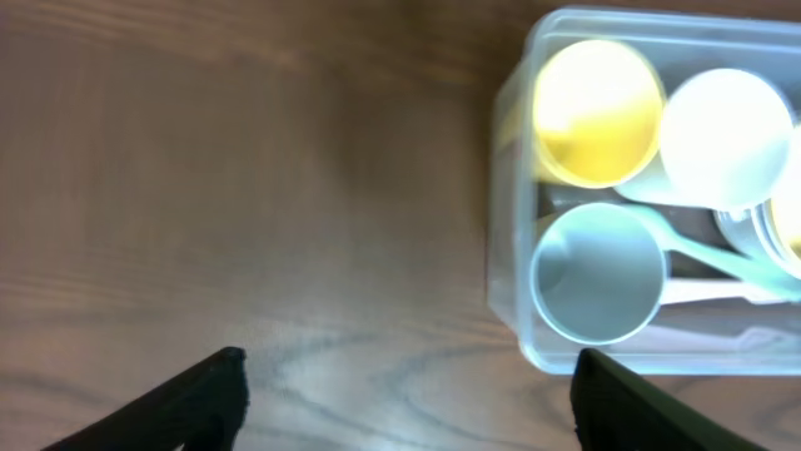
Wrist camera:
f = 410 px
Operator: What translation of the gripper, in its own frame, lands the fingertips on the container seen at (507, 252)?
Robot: Right: 0.058 m, down: 0.040 m and forward: 0.126 m
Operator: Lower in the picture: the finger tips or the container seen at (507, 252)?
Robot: The finger tips
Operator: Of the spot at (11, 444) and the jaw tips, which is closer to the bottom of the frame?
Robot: The spot at (11, 444)
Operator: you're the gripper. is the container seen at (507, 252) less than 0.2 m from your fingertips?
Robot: Yes
